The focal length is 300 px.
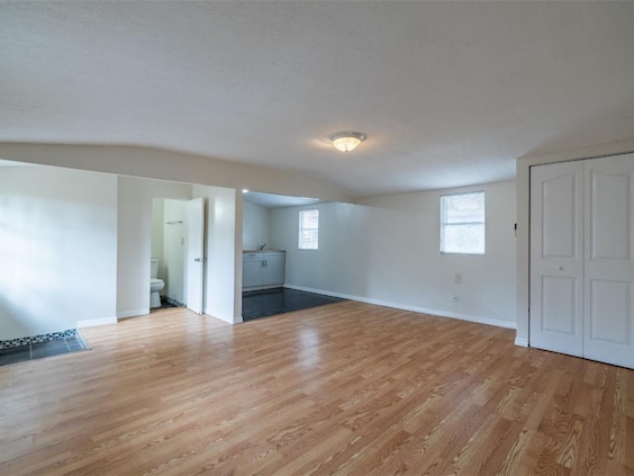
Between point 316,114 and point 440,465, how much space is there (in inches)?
100

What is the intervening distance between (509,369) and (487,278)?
6.38 ft

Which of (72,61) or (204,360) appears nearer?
(72,61)

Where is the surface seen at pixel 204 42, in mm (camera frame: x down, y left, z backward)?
(-1008, 578, -1586)

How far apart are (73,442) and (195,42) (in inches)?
94.8

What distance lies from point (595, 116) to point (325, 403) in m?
3.20

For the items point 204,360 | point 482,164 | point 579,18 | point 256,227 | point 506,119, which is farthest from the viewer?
point 256,227

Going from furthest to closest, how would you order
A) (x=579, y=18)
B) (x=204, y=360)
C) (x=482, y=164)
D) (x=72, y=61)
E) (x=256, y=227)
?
(x=256, y=227)
(x=482, y=164)
(x=204, y=360)
(x=72, y=61)
(x=579, y=18)

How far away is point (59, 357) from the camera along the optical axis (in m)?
3.24

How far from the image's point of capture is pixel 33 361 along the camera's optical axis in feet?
10.3

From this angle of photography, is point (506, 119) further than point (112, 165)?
No

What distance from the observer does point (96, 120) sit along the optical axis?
257cm

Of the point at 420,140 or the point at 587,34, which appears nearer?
the point at 587,34

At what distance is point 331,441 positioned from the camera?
6.08ft

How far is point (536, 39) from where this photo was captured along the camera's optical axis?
5.01ft

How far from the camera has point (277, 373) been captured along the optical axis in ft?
9.30

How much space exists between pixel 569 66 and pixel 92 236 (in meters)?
5.37

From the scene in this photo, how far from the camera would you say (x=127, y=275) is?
4754 millimetres

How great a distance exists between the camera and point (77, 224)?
4212mm

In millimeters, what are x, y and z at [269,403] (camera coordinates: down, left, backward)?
(1250, 356, -2311)

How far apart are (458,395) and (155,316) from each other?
14.5 ft

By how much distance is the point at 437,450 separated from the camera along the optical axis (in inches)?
69.3

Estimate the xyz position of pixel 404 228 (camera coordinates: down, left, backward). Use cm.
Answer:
(-17, -161, -550)
